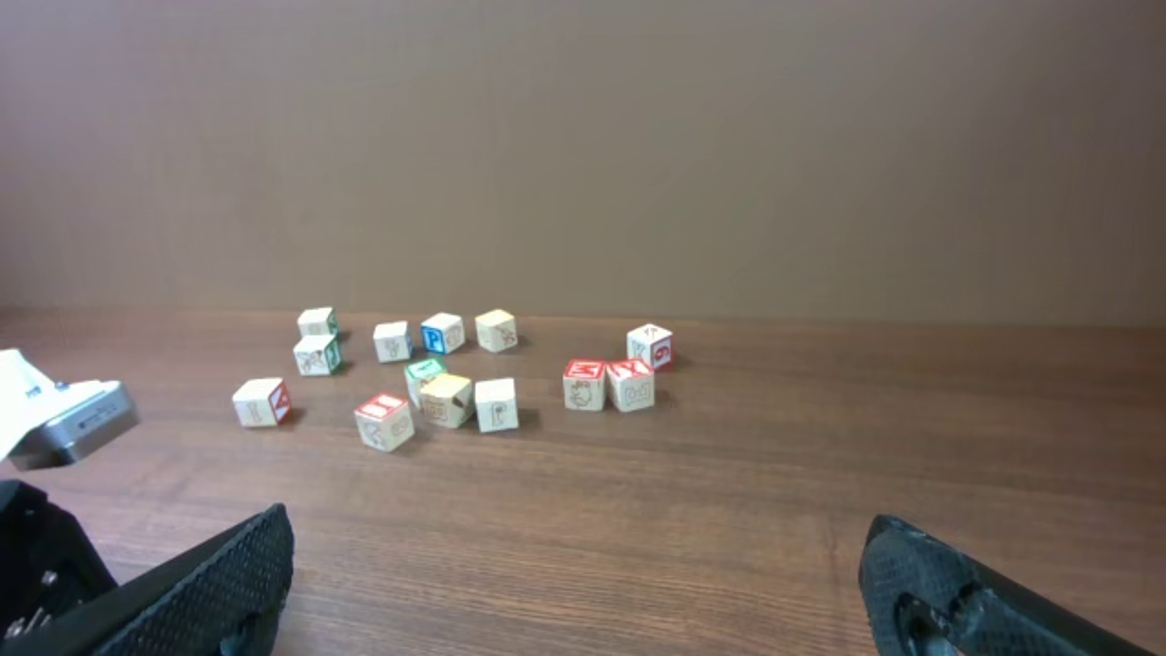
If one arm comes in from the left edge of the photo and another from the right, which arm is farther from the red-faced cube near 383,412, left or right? right
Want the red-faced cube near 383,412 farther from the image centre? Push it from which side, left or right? right
